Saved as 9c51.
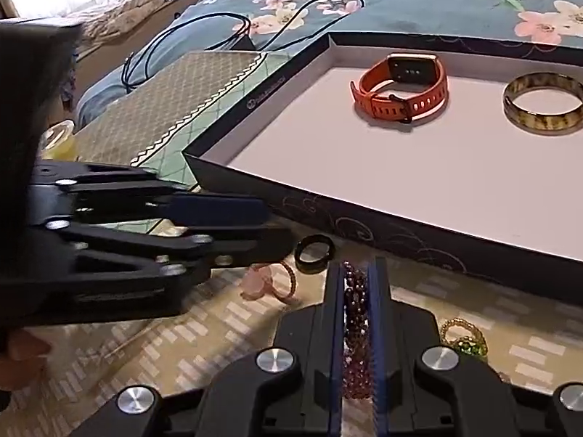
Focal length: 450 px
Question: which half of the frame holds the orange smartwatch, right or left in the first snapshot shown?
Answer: Right

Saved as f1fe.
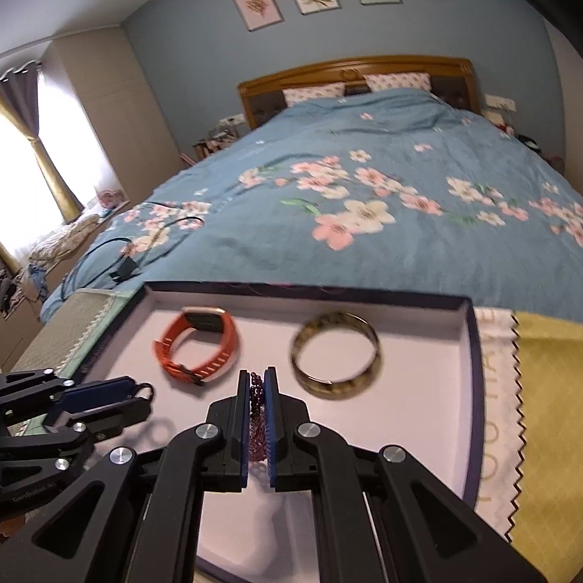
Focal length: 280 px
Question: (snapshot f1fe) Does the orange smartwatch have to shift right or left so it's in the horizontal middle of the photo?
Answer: Right

